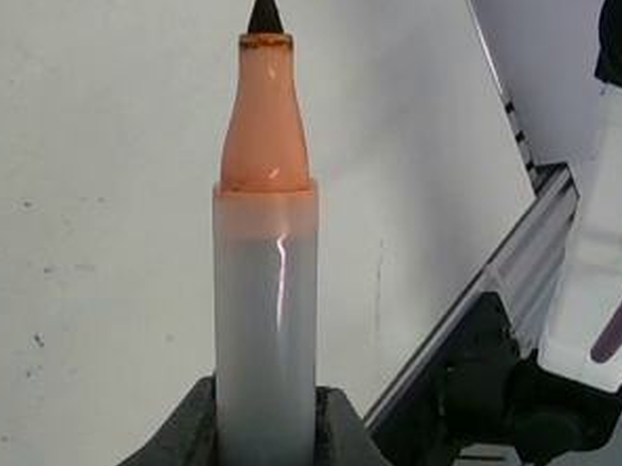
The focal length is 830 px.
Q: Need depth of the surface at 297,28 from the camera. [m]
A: 0.534 m
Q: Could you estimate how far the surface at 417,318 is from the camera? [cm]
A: 59.9 cm
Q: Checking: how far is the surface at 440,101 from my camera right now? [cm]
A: 64.7 cm
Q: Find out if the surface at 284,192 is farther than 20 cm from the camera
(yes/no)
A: No
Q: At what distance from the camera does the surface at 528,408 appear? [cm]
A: 51.8 cm
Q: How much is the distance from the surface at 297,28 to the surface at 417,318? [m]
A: 0.220 m
